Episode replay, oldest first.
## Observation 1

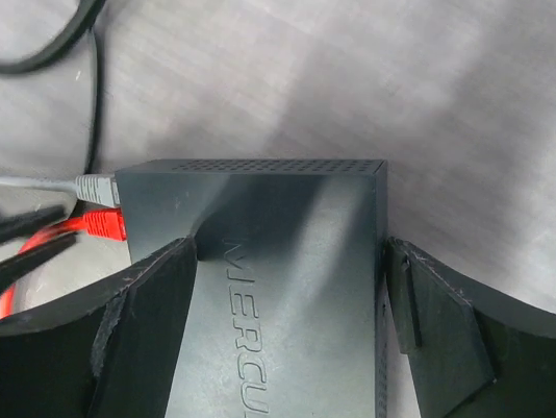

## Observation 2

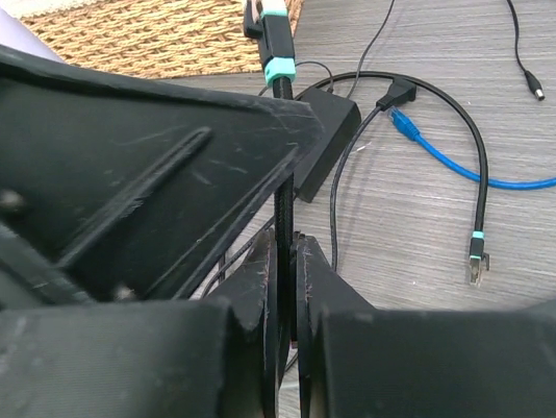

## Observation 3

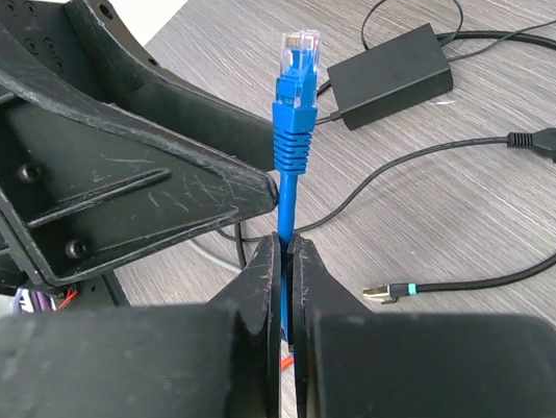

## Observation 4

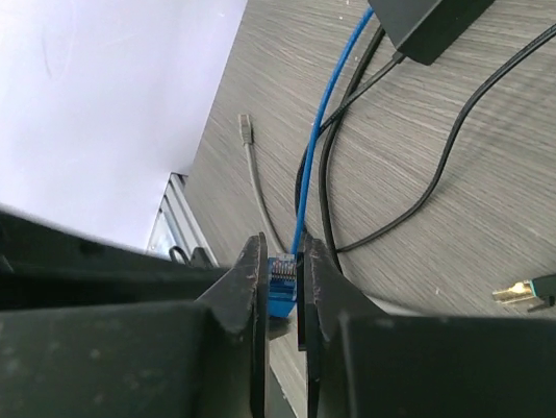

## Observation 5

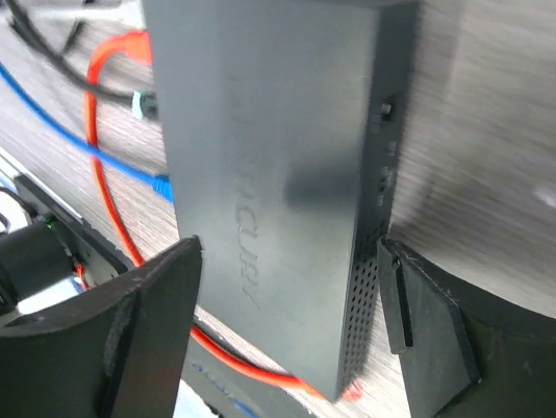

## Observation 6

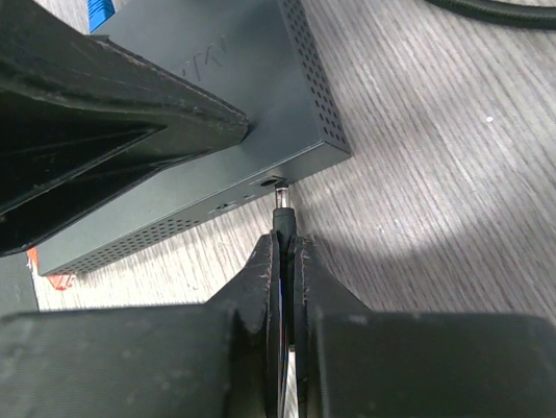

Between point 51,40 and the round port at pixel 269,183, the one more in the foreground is point 51,40.
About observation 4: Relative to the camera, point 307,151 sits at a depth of 36.7 cm.
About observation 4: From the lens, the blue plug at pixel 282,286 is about 12.9 cm away.
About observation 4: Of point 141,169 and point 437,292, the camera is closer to point 437,292.
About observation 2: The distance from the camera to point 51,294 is 7.7 cm.
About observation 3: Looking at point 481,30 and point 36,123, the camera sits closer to point 36,123.
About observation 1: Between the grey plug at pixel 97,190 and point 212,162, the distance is 5.6 cm.
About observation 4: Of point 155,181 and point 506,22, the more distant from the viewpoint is point 155,181.
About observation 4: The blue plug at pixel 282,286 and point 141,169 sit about 61.2 cm from each other.
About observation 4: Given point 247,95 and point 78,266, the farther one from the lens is point 247,95.
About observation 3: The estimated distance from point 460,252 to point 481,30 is 21.7 cm.
